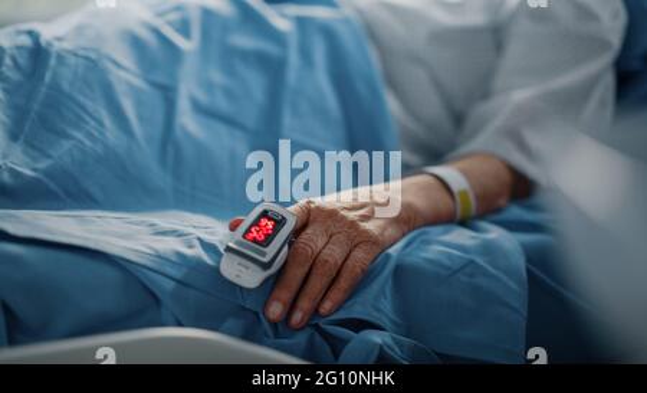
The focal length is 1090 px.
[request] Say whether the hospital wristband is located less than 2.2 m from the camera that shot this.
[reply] yes
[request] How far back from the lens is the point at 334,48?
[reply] Looks like 0.935 m.
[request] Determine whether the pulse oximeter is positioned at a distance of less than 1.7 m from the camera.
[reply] yes
